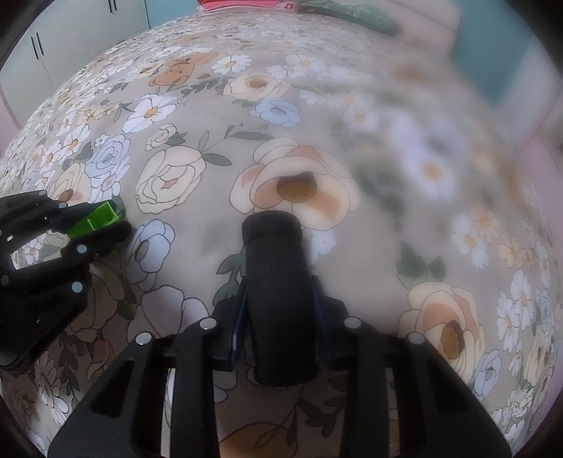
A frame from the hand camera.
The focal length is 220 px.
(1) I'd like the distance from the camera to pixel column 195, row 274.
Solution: 121 millimetres
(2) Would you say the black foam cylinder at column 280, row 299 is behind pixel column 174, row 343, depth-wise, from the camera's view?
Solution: Yes
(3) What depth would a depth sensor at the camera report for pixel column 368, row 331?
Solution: 69 millimetres
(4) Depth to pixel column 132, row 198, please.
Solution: 142 millimetres
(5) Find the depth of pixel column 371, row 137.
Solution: 185 millimetres
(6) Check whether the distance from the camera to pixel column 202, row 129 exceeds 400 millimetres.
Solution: No
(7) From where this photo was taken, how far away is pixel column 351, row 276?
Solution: 125 millimetres
